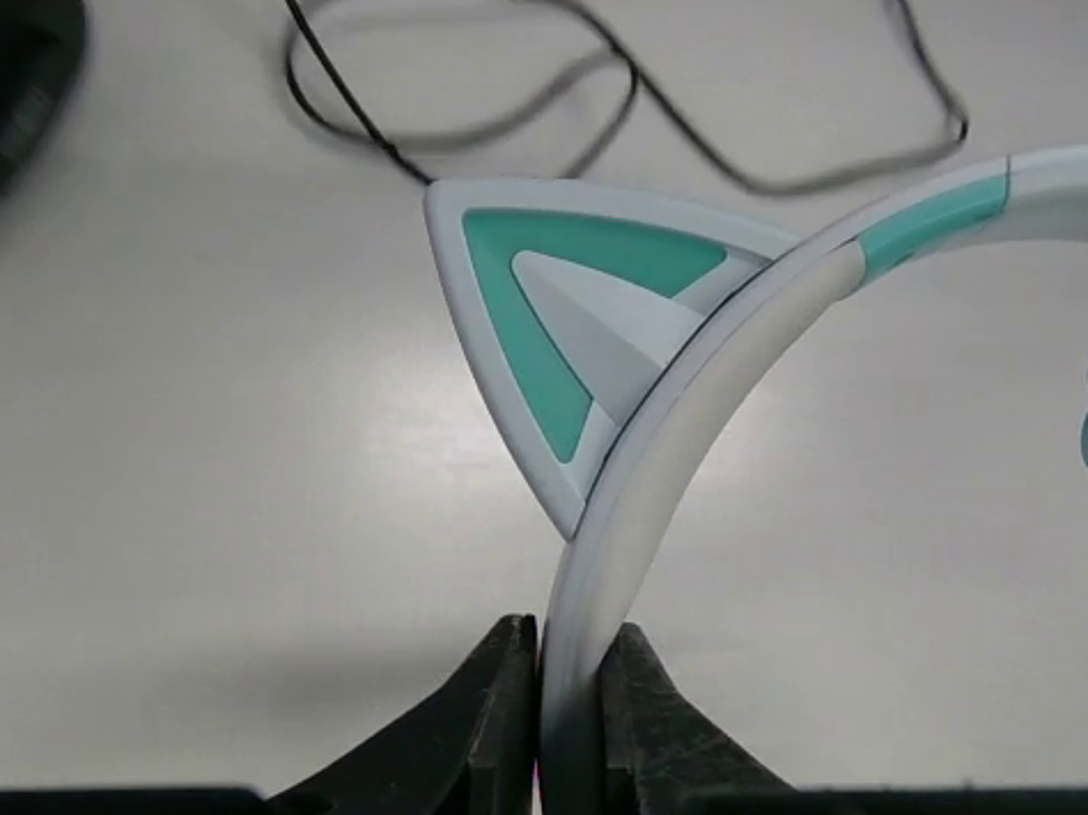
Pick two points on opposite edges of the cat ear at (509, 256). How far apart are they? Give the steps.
Real size ≈ 4.2 cm
Edge pixels: (428, 194), (660, 371)
Size in pixels = sqrt((660 - 428)^2 + (371 - 194)^2) = 292 px
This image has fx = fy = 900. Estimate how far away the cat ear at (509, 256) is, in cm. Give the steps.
Depth = focal length * real size / size in pixels = 900 * 4.2 / 292 = 12.9 cm
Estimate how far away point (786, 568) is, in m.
0.359
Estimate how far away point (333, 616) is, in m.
0.302
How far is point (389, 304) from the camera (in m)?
0.322
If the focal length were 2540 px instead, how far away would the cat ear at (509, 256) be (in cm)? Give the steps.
Depth = focal length * real size / size in pixels = 2540 * 4.2 / 292 = 36.5 cm
